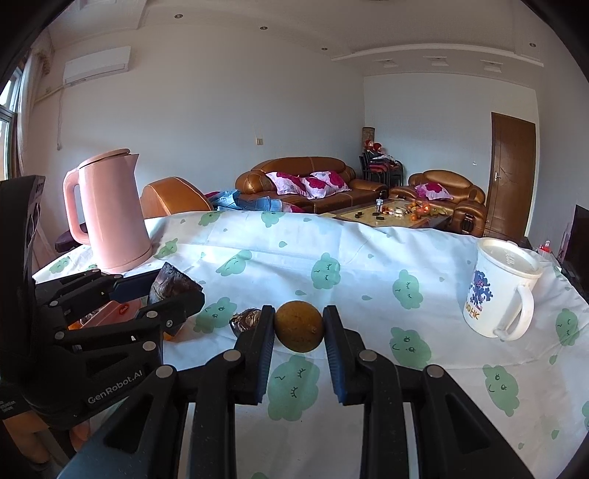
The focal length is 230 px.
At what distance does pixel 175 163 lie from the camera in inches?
83.37

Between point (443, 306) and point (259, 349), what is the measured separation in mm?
269

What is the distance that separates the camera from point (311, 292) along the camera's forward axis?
11.35 inches

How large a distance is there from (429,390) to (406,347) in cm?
16.4

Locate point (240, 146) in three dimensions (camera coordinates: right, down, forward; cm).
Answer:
(-72.0, -135.9, 257.6)

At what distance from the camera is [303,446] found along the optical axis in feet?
0.38

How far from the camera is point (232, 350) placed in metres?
0.08

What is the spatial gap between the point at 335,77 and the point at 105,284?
449.1 cm

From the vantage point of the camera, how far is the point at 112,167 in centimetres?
27.8

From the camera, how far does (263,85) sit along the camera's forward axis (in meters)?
2.43

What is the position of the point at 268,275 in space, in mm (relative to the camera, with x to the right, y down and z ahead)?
(-42, 31, 325)

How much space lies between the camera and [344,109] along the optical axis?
351.8cm

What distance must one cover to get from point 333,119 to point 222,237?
390.1cm

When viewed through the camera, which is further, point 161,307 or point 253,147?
point 253,147

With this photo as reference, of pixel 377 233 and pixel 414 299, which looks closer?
pixel 414 299

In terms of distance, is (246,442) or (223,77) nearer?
(246,442)

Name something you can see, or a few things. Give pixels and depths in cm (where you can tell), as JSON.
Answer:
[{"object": "small round brown fruit", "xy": [299, 325], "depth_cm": 10.4}, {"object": "white lidded mug", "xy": [500, 287]}, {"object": "pink kettle", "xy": [110, 213], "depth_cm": 30.0}]

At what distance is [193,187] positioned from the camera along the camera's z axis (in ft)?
4.31
